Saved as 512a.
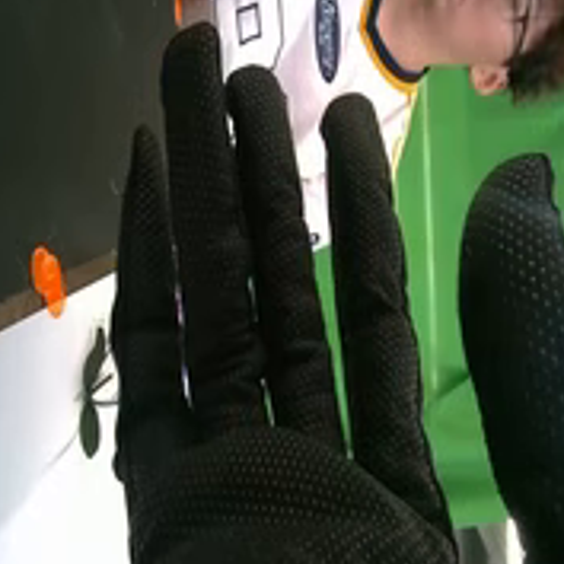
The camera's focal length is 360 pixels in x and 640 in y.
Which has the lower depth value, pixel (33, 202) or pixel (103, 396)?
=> pixel (33, 202)
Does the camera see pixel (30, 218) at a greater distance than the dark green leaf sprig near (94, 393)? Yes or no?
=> no
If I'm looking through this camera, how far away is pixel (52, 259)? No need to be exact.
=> ~172 mm
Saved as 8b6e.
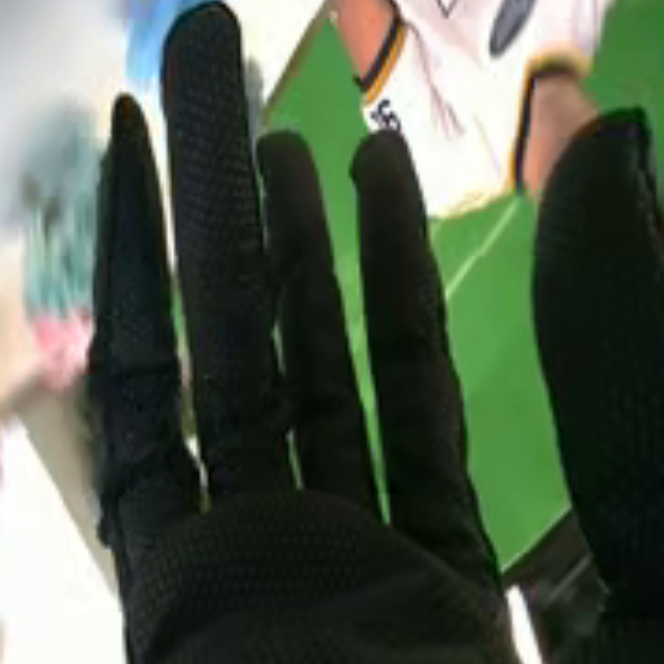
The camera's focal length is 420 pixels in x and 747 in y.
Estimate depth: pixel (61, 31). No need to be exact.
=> ~123 mm
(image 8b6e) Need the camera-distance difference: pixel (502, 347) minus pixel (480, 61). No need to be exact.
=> ~558 mm
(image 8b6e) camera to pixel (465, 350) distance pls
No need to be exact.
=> ~1291 mm
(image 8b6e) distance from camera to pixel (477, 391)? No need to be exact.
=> ~1311 mm
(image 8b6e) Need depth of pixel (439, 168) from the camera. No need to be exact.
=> ~761 mm
